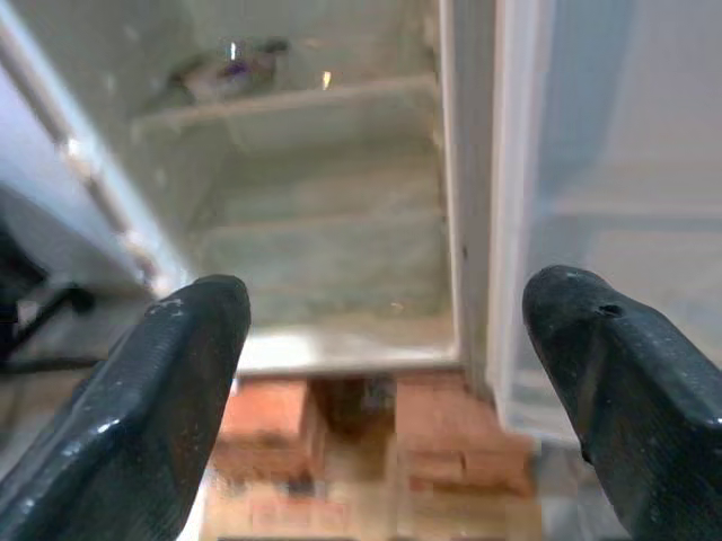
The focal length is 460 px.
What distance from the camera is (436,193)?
2.185 ft

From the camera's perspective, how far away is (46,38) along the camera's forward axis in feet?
1.515

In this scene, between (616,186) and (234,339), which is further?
(616,186)

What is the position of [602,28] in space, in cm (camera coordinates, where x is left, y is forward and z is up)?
(-14.0, 27.2, 14.3)

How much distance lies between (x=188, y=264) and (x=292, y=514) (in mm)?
482

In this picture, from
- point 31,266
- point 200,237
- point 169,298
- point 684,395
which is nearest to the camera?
point 684,395

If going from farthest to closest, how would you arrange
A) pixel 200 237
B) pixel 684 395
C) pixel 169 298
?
pixel 200 237 > pixel 169 298 > pixel 684 395

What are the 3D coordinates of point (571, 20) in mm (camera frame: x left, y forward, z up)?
(-121, 269, 146)

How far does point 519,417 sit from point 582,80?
1.279 ft

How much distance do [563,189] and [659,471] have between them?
1.048 ft

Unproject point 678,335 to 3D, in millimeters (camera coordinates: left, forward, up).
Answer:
(-46, 67, -10)

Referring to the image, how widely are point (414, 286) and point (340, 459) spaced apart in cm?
37.3

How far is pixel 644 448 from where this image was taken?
65 millimetres

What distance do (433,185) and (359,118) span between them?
214 mm

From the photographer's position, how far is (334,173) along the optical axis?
797 millimetres

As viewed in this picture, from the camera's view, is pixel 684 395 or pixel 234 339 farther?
pixel 234 339

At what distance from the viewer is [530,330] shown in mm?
101

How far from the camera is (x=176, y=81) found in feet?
1.992

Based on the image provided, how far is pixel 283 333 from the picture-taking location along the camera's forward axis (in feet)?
2.607

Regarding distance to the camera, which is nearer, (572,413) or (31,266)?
(572,413)

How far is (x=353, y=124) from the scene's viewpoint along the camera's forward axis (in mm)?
810

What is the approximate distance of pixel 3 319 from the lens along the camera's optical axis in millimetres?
812

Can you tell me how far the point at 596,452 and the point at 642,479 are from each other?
0.011 m
